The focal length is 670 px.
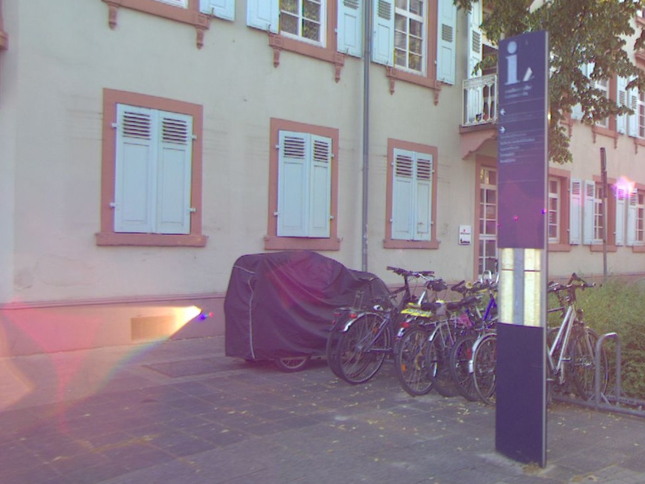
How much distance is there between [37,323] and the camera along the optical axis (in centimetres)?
874

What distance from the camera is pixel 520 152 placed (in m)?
4.31

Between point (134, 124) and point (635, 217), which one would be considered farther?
point (635, 217)

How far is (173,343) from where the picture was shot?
9119 millimetres

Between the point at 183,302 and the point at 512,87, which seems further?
the point at 183,302

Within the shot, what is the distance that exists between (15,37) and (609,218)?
580 inches

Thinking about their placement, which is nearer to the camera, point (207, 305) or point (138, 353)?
point (138, 353)

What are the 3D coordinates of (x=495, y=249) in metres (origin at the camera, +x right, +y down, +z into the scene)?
(1.19, 0.05, 4.52)

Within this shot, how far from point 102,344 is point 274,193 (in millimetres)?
3274

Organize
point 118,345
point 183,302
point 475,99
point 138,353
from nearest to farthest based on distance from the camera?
point 138,353 < point 118,345 < point 183,302 < point 475,99

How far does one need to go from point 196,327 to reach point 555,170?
9.95 m

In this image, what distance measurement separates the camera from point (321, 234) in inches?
446

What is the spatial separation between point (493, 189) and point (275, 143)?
661 cm

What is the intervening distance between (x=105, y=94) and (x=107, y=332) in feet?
9.57

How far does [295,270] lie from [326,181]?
12.8ft

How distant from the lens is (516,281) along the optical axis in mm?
4322

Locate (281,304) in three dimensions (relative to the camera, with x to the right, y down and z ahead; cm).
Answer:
(-42, 65, 750)

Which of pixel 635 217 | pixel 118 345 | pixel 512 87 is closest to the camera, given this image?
pixel 512 87

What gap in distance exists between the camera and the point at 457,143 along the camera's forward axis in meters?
13.5

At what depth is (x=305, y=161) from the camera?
1102cm

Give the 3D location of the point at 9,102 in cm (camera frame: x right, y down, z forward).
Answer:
(-358, -156, 856)

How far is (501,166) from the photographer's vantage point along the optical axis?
14.7 ft

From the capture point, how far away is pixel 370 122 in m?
12.0
